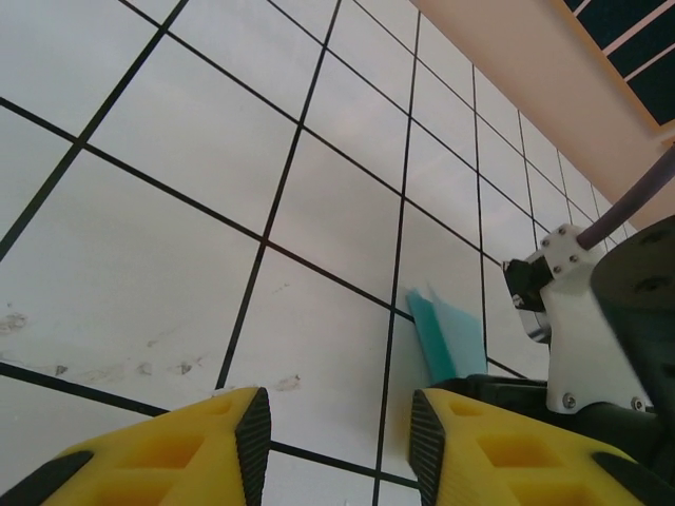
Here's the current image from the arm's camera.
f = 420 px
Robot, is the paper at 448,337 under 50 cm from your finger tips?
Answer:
Yes.
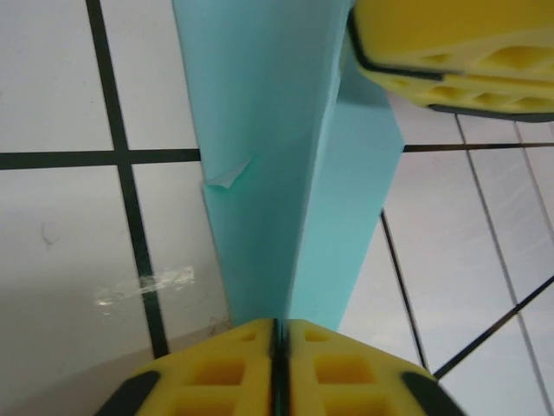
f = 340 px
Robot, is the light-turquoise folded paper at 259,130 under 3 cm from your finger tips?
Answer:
No.
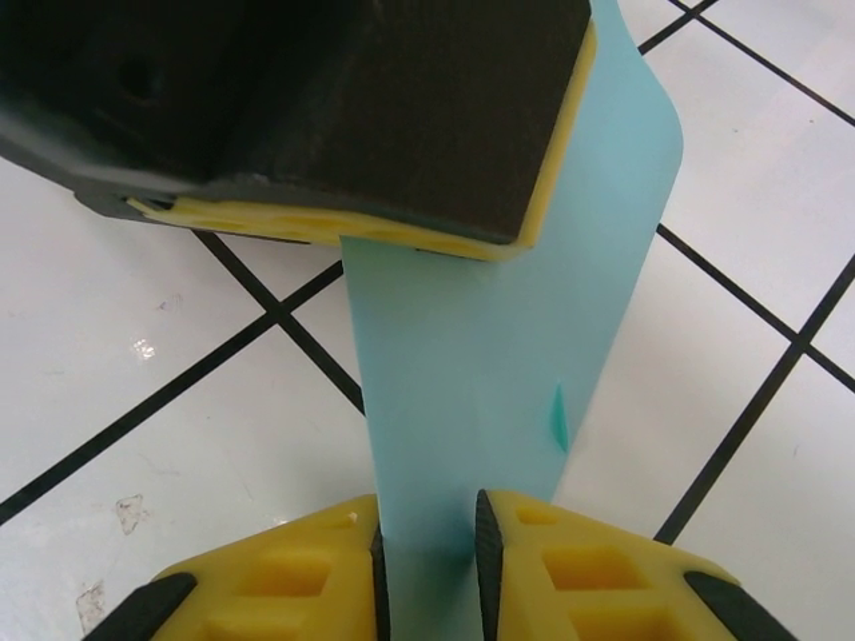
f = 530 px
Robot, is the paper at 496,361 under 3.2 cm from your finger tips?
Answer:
No.
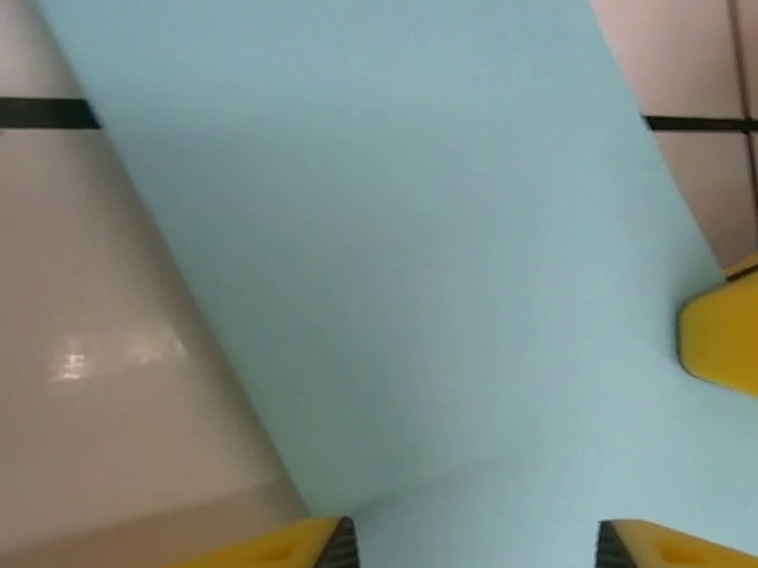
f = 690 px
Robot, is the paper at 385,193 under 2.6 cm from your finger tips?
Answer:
No.
